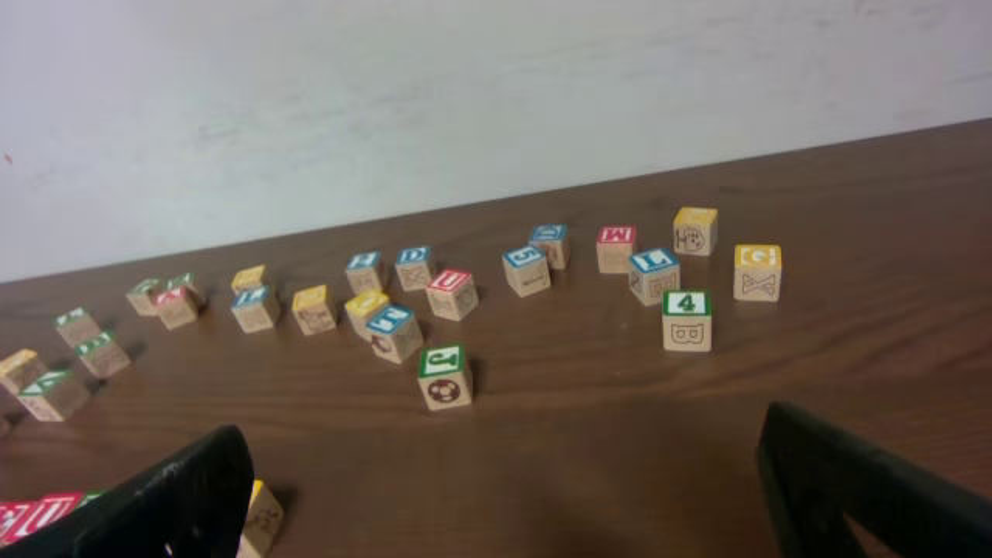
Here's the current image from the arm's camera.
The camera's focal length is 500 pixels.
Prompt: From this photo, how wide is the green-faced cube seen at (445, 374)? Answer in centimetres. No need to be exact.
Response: Something like 3 centimetres.

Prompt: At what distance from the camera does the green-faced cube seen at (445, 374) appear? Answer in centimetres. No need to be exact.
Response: Somewhere near 33 centimetres.

